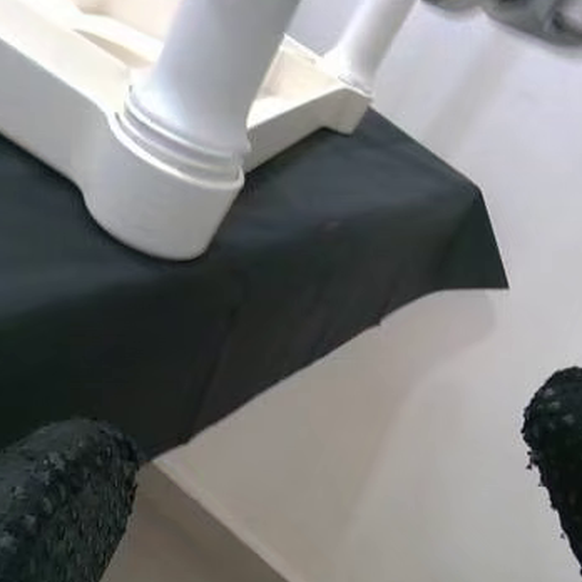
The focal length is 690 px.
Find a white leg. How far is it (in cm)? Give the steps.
Location: (375, 24)
Edges: (349, 23), (390, 44)
Size in pixels = sqrt((390 - 349)^2 + (44 - 23)^2) = 46 px
Actual size ≈ 3.7 cm
Depth = focal length * actual size / size in pixels = 690 * 3.7 / 46 = 55.5 cm
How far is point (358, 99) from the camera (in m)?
0.558
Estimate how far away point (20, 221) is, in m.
0.260
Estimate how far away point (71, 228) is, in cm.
27.2
